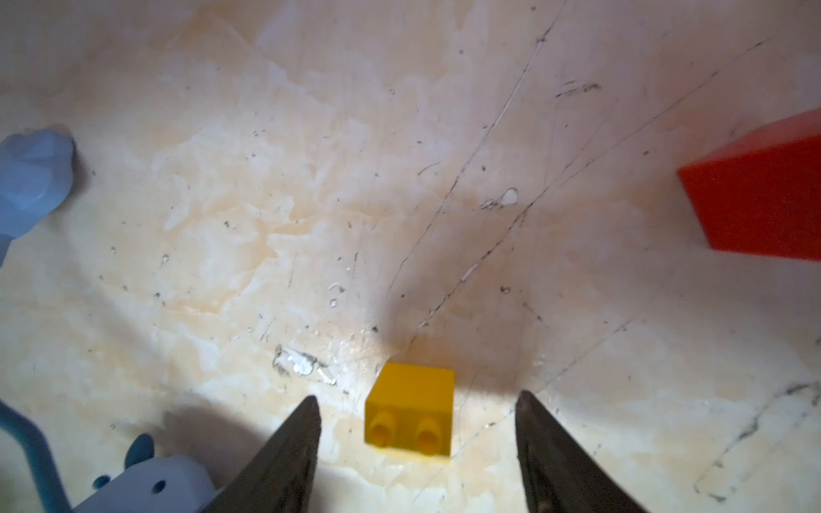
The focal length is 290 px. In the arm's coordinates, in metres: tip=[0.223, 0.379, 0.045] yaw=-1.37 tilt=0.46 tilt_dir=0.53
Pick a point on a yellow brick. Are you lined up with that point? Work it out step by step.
Yellow brick: pixel (409, 405)
Where the gripper would land: (417, 406)
Gap right in the picture ≈ -0.003 m
Gap up in the picture ≈ 0.001 m
Picture right, in the arm's axes = (cos(yaw), sin(yaw)) = (cos(-1.37), sin(-1.37)) = (0.199, -0.980)
Picture up, in the arm's axes = (-sin(yaw), cos(yaw)) = (0.980, 0.199)
Move = gap right · picture right + gap up · picture up = -0.003 · (0.199, -0.980) + 0.001 · (0.980, 0.199) = (0.000, 0.003) m
New position = tip + move = (0.223, 0.379) + (0.000, 0.003) = (0.223, 0.382) m
Length of the move = √(0.000² + 0.003²) = 0.003 m
Lined up (within 0.02 m)? 0.003 < 0.02, so yes
